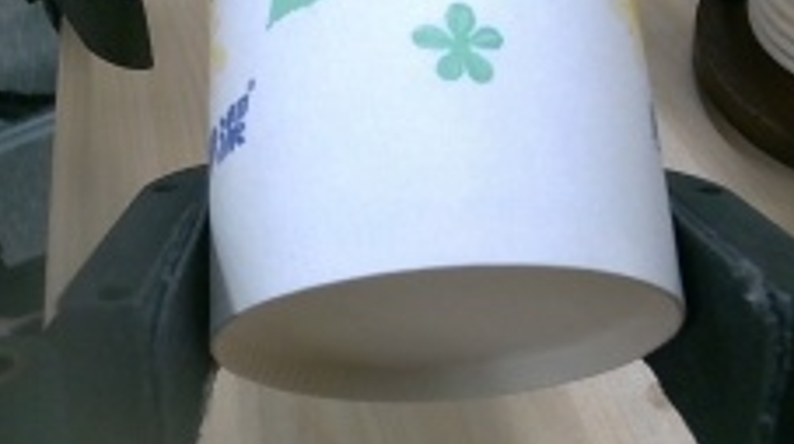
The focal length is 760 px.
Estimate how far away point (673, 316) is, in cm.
7.6
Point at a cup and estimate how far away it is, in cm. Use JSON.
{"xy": [442, 263], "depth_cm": 6.1}
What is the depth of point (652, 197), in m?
0.073
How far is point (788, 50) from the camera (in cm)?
19.5
